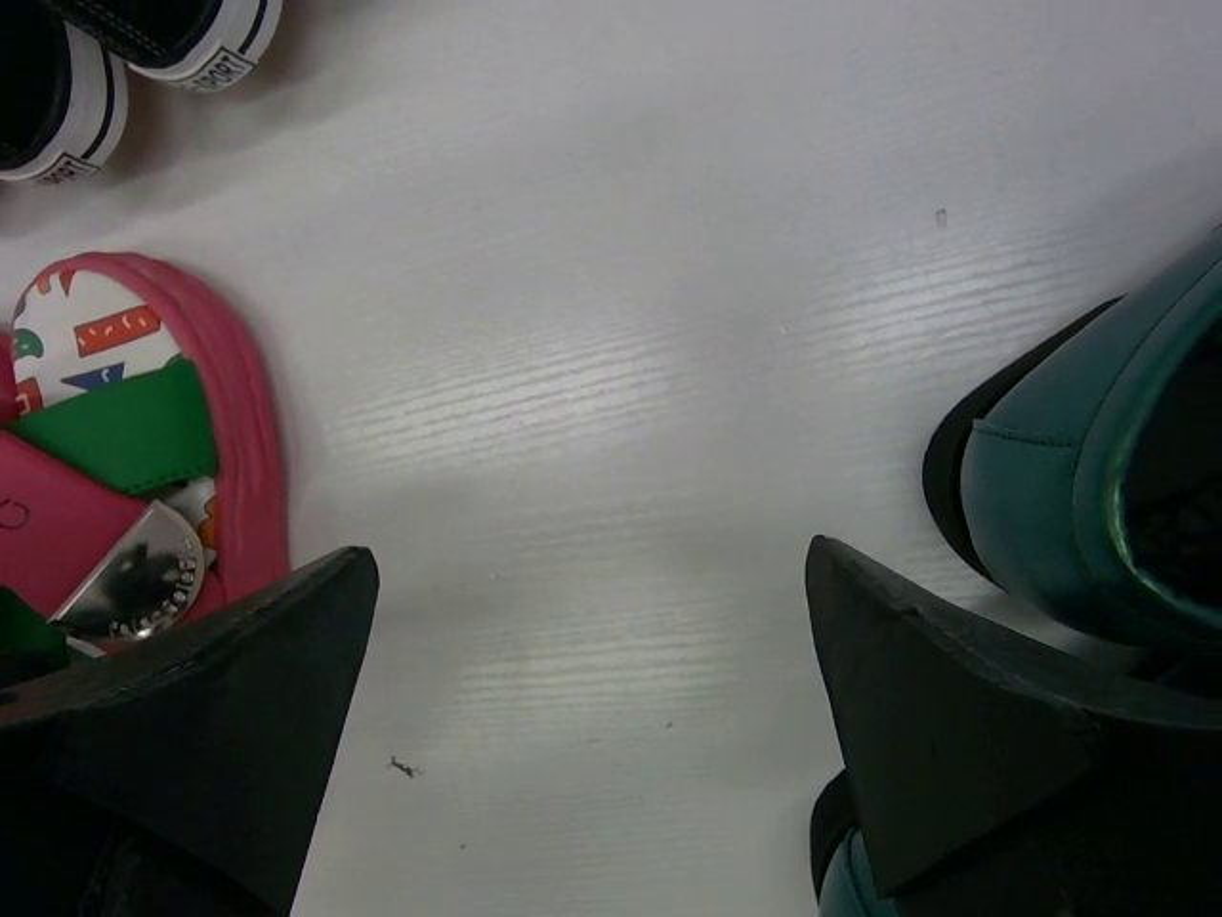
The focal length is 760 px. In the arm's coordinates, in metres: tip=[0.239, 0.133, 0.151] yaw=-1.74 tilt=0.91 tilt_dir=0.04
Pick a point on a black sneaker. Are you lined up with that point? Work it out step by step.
Black sneaker: at (197, 46)
Going straight down, the gripper lands at: (693, 519)
Gap right in the image ≈ -0.154 m
Gap up in the image ≈ 0.161 m
Image right, in the arm's axes = (cos(yaw), sin(yaw)) = (cos(-1.74), sin(-1.74)) = (-0.168, -0.986)
Image up, in the arm's axes = (-sin(yaw), cos(yaw)) = (0.986, -0.168)
Move = gap right × image right + gap up × image up = -0.154 × (-0.168, -0.986) + 0.161 × (0.986, -0.168) = (0.185, 0.125) m
Goal = tip + move = (0.239, 0.133) + (0.185, 0.125) = (0.424, 0.258) m
Length of the move = √(0.185² + 0.125²) = 0.223 m
Lined up (within 0.02 m)? 0.223 ≥ 0.02, so no
